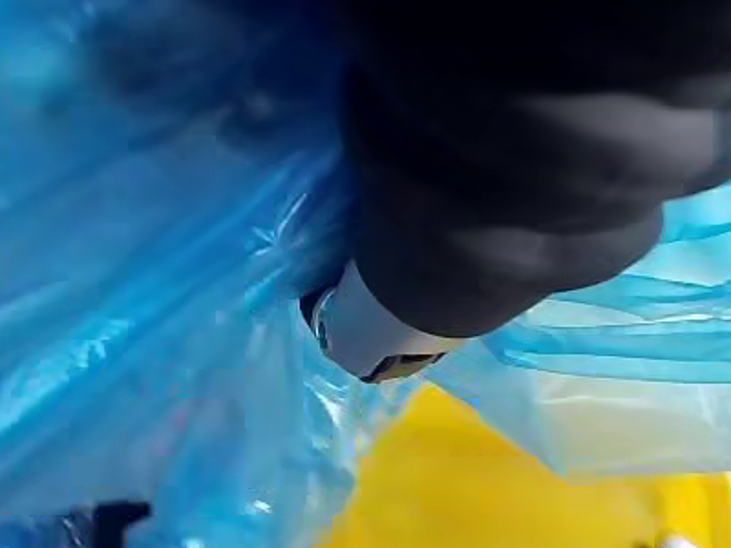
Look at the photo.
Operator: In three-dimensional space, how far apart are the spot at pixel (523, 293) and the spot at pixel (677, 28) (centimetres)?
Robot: I'd say 4.7 centimetres.
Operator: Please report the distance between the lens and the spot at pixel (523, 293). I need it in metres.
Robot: Roughly 0.094 metres from the viewpoint.
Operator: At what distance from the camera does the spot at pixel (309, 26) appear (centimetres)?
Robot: It's roughly 10.1 centimetres from the lens.
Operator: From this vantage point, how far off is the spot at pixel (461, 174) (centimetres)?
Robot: Roughly 7.8 centimetres from the viewpoint.
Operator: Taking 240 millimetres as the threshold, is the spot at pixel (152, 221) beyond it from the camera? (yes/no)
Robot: no
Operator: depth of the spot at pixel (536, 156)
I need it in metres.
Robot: 0.070 metres.
